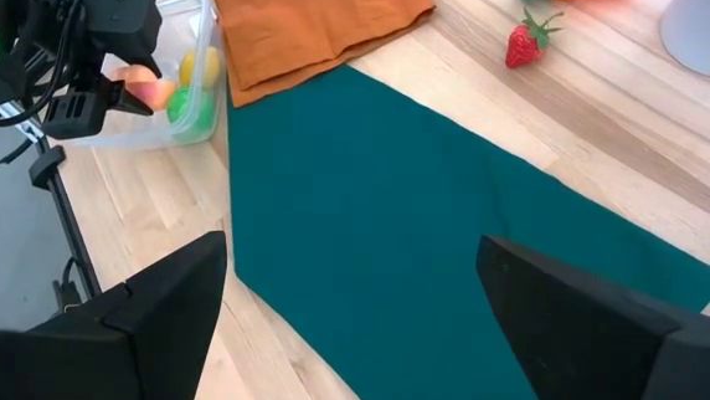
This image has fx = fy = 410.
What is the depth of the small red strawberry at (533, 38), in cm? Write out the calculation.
Real size ≈ 2.9 cm
Edge pixels: (515, 28), (546, 46)
Apparent size = √((546 - 515)² + (46 - 28)²) = 36 px
Distance from the camera = focal length · real size / apparent size = 410 · 2.9 / 36 = 33.0 cm
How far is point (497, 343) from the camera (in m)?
0.29
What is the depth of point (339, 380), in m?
0.32
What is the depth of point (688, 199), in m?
0.28
